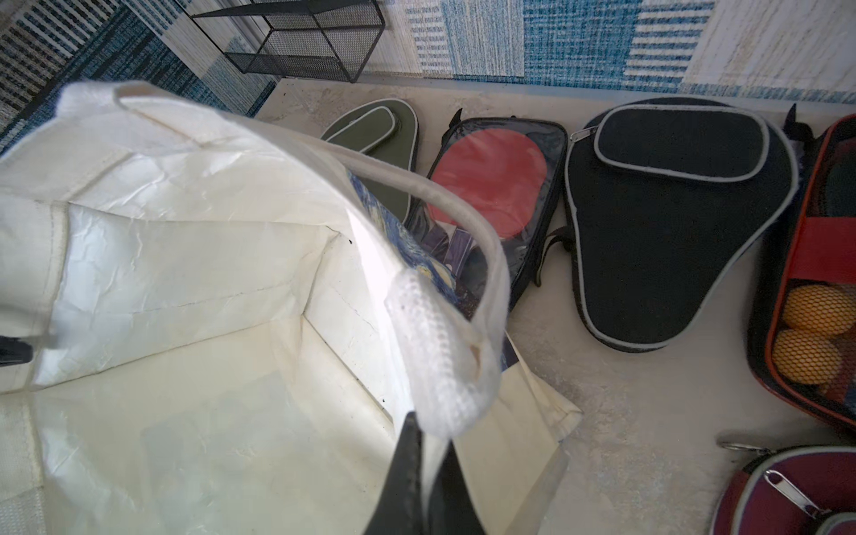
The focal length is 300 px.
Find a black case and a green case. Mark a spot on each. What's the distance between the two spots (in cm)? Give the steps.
Black case: pixel (672, 222), depth ≈ 30.2 cm
Green case: pixel (366, 134), depth ≈ 52.6 cm
Offset across the image ≈ 39.1 cm
Depth offset = 52.6 - 30.2 = 22.4 cm
Straight-line distance = sqrt(offset across the image^2 + depth offset^2) = sqrt(39.1^2 + 22.4^2) = 45.1 cm
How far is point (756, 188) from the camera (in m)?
0.288
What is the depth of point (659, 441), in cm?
26.8
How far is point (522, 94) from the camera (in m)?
0.476
